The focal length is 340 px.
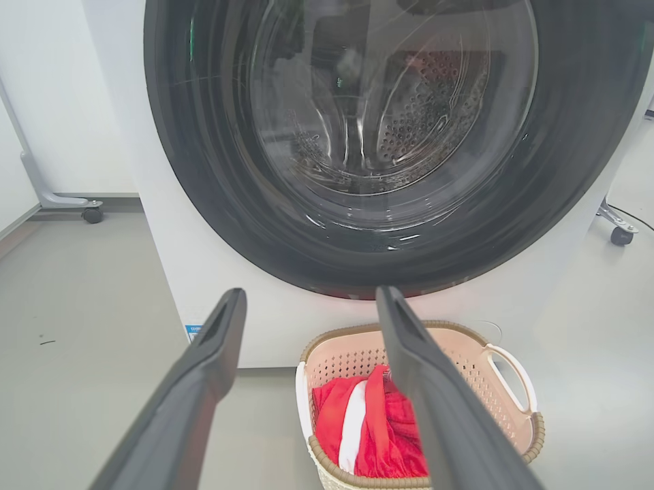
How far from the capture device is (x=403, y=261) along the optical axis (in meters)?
0.409

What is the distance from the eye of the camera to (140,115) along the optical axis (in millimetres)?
325

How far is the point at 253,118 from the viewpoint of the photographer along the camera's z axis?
13.70 inches

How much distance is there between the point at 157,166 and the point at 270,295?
22.1cm

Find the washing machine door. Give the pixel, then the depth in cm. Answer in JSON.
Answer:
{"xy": [393, 128], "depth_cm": 39.0}

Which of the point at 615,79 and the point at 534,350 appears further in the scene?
the point at 534,350

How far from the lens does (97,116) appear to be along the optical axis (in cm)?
88.2

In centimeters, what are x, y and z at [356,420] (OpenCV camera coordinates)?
(3.6, 21.8, 41.7)

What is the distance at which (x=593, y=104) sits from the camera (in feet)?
1.028

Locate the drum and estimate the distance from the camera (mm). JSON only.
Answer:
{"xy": [422, 116], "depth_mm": 381}

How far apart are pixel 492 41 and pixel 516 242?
0.212 meters

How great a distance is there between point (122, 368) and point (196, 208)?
1.306ft

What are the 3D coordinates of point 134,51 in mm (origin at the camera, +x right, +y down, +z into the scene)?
(-180, -182, 293)

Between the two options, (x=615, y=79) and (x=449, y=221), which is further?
(x=449, y=221)

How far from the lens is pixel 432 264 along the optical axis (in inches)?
16.06

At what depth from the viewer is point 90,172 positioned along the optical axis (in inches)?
38.63

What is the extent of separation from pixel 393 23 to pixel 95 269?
85.5 centimetres

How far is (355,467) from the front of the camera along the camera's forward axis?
38.2cm
